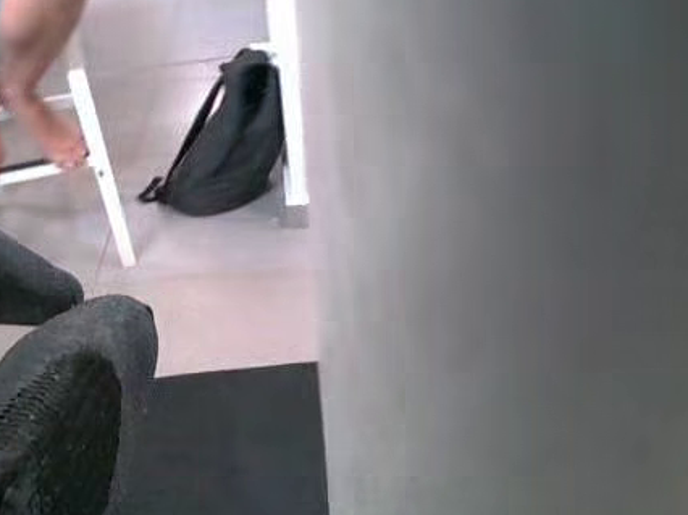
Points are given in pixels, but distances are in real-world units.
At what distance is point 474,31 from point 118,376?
0.191 ft

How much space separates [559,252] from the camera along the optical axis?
5.7 cm

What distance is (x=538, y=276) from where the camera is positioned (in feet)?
0.191

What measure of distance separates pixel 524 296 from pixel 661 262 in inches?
0.44

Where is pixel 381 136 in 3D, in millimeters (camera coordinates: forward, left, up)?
(60, -3, 11)

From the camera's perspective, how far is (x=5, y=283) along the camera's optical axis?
0.153m

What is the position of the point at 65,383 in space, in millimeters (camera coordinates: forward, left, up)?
(72, 31, -14)

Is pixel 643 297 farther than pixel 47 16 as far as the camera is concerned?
No

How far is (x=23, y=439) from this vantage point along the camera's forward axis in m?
0.064

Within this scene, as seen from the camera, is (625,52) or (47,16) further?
(47,16)

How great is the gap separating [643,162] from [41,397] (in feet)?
0.204

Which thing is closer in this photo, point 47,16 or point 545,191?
point 545,191

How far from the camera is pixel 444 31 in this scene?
5.2 centimetres

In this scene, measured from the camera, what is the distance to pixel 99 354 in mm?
79

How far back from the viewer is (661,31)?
0.048m

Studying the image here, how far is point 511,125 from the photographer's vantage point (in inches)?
2.09
